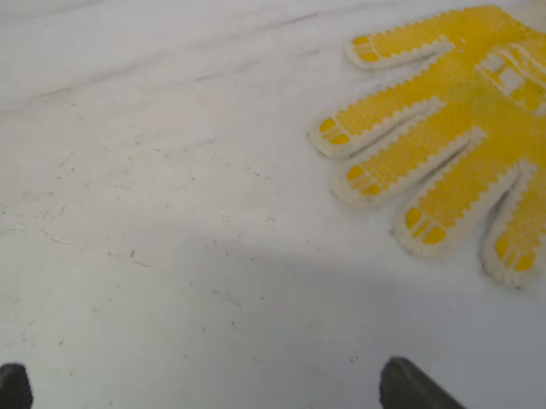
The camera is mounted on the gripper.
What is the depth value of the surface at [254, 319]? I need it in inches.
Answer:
8 inches
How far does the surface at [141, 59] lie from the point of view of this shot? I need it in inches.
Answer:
11 inches
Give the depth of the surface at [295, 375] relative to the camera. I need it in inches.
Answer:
7 inches
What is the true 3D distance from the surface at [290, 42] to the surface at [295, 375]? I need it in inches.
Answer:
8 inches
